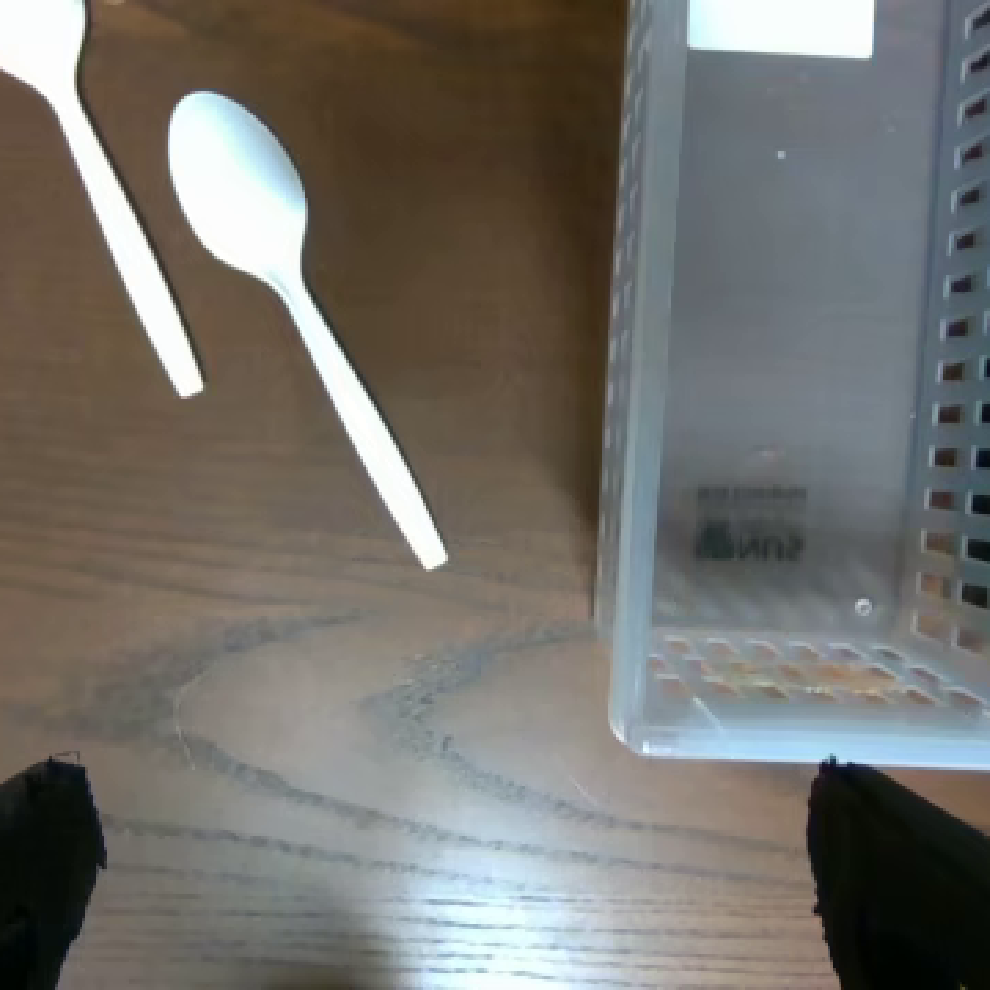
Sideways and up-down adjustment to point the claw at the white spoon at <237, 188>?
Roughly 6.5 cm left and 3.5 cm up.
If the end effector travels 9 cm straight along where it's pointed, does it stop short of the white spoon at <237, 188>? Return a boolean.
True
